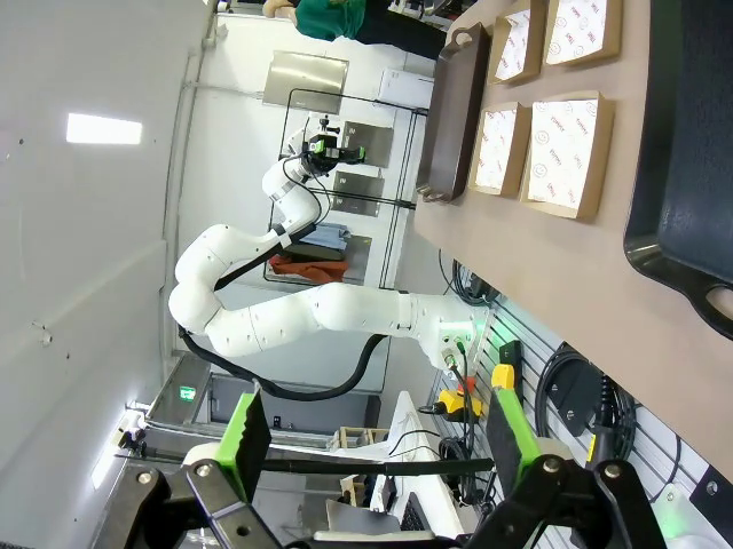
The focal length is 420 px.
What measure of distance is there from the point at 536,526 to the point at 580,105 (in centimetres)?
46.3

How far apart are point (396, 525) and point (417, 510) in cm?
16.5

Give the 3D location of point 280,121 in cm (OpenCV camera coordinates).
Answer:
(-94.9, -167.9, 398.9)

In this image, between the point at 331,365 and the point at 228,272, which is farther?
the point at 331,365

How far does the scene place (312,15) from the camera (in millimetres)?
2431

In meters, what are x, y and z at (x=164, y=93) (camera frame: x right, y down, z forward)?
(-1.873, -1.728, 3.148)

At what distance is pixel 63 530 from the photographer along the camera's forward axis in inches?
76.08

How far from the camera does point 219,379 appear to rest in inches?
179.24

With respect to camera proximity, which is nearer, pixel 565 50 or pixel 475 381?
pixel 565 50

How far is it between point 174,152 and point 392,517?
153.55 inches

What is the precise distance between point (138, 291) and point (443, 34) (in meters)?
3.325

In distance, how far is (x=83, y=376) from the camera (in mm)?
2434

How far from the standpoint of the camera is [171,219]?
3906mm

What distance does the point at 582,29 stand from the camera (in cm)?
38.7

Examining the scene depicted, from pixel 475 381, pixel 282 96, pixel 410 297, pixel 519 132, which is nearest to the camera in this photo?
pixel 519 132

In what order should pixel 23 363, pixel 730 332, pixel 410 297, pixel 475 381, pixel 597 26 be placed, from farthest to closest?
pixel 23 363, pixel 410 297, pixel 475 381, pixel 597 26, pixel 730 332

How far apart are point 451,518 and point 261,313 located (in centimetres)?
63.7

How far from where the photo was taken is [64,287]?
2.127 m

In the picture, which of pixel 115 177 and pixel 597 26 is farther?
pixel 115 177

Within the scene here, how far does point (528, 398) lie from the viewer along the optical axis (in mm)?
722

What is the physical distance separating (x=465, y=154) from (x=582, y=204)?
1.316 ft

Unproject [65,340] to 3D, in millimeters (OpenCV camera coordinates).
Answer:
(-1995, 363, 2175)

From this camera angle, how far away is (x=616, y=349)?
0.345 m
